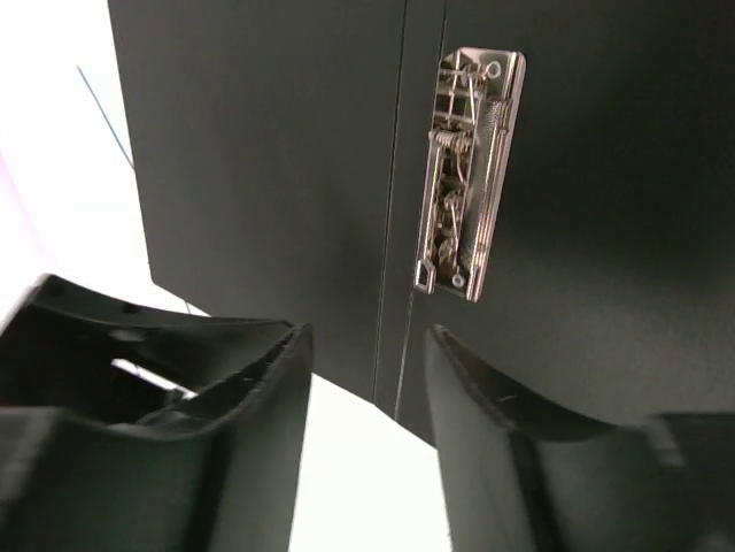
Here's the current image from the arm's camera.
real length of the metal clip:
3.9 inches
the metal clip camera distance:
7.2 inches
